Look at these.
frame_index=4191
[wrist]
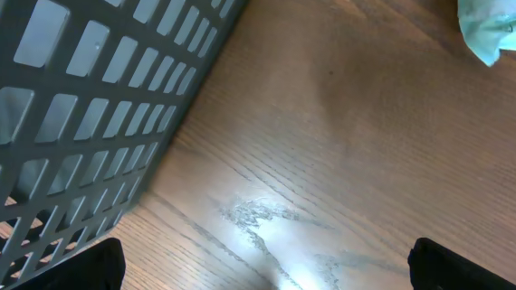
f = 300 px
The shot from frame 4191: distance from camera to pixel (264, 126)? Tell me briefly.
Looks like 287 mm.
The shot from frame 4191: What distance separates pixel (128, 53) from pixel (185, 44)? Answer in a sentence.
It comes to 57 mm.
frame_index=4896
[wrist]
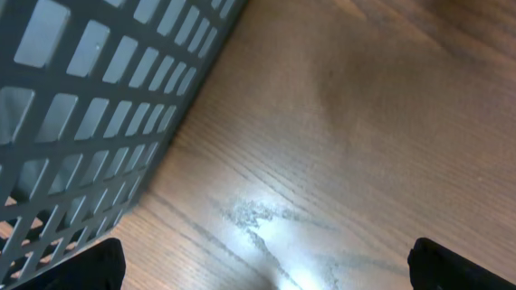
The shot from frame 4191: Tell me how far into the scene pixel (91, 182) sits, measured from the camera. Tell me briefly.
194 mm from the camera.
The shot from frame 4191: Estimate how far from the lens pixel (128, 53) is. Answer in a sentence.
It's 166 mm away.
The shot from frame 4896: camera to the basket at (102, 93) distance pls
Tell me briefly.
Depth: 160 mm.
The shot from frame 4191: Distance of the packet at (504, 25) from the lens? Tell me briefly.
Somewhere near 213 mm.
